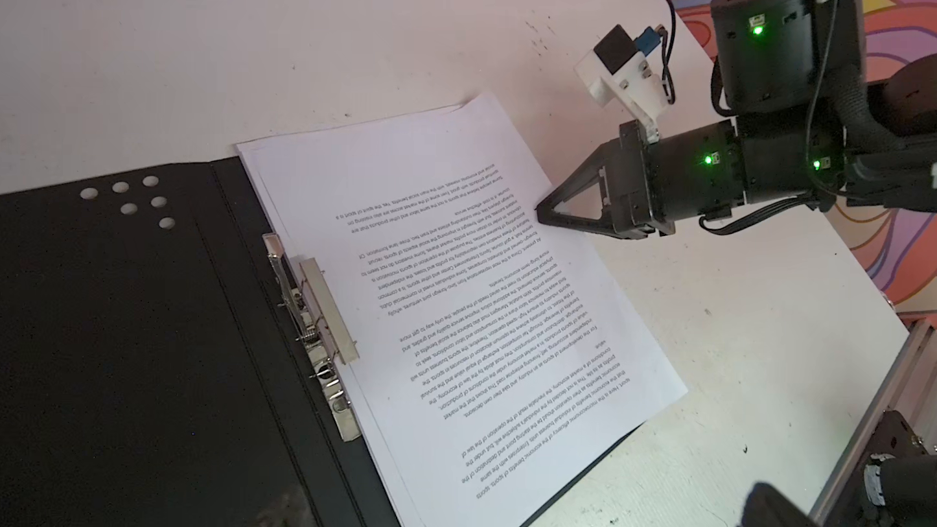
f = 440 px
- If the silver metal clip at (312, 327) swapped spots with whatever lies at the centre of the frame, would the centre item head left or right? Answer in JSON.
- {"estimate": "left"}
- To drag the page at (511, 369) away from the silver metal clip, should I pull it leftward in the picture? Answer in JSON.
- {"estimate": "no"}
